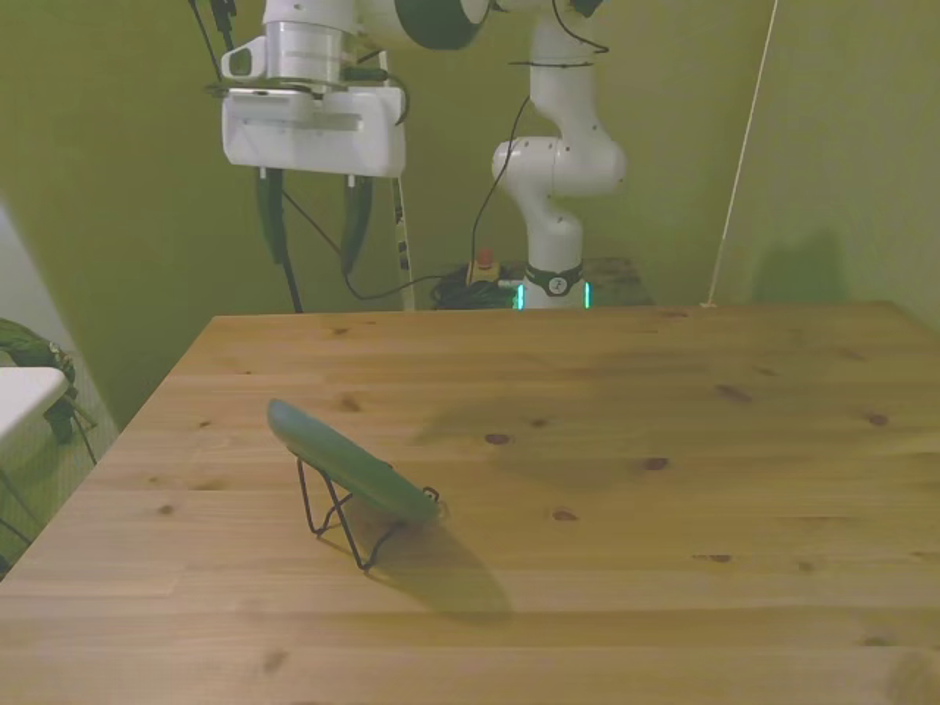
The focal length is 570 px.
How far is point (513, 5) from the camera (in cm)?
86.9
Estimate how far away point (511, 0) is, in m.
0.861
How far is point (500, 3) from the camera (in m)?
0.879
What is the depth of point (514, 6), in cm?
87.2
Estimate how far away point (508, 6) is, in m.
0.879
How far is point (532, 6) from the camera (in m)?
0.856
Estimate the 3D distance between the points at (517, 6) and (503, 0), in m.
0.024
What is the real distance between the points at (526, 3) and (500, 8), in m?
0.056
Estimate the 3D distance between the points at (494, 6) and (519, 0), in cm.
5.4
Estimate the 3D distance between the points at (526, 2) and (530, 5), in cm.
0.8
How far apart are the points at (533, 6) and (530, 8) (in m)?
0.007
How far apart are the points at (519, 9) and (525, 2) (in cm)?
2.7
